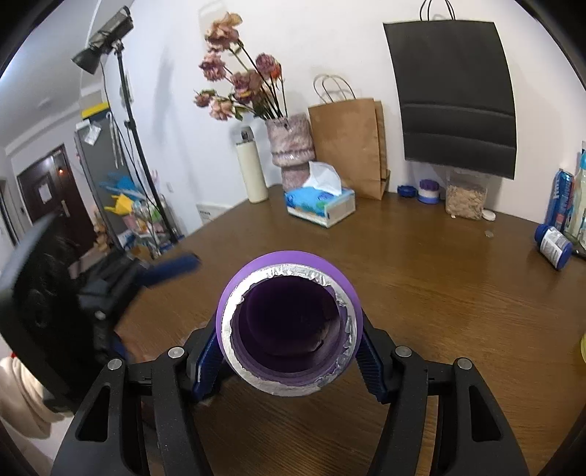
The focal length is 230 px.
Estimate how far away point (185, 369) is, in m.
0.071
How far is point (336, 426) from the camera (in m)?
0.159
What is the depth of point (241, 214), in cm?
62.8
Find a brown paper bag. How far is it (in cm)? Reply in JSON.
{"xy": [347, 129], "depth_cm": 50.8}
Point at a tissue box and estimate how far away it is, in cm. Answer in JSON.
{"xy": [324, 209], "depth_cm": 44.2}
